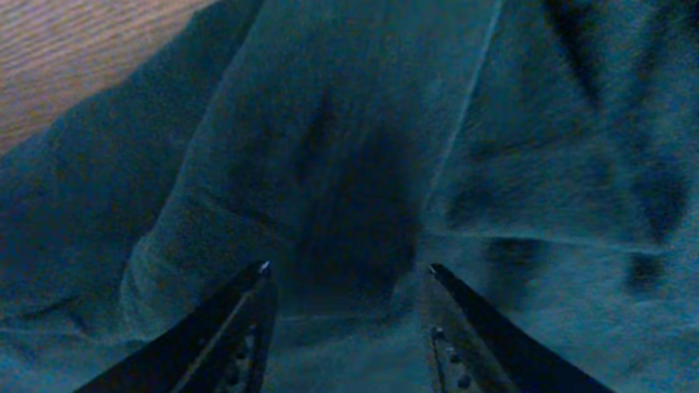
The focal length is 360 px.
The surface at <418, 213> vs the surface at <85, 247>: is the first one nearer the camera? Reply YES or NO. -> YES
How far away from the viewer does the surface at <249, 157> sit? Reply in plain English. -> I'd say 106 mm.
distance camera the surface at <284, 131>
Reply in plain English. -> Estimated at 102 mm.
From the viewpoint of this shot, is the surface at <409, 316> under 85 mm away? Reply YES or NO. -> NO
